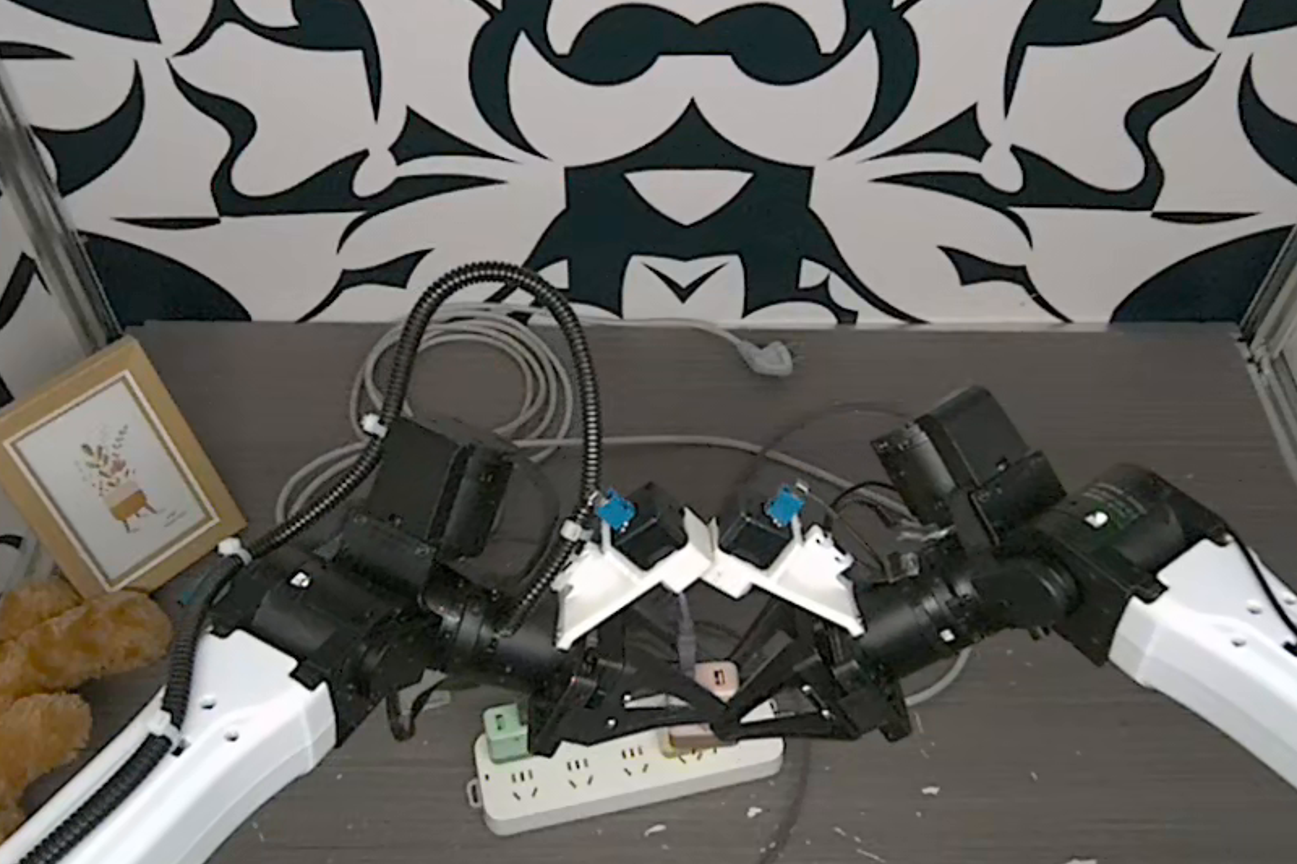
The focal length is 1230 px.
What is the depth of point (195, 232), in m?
1.180
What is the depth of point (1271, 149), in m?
1.112
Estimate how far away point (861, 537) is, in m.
0.649
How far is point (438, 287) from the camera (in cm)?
57.6
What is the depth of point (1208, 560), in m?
0.533
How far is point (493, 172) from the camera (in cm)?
112.7
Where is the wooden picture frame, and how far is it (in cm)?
(101, 464), 98.6 cm
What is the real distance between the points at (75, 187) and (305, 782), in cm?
80.5
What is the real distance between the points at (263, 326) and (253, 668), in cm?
78.5
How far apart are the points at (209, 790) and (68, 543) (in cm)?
57.4
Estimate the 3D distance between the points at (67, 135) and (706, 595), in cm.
79.3
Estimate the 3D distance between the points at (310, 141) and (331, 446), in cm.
27.2
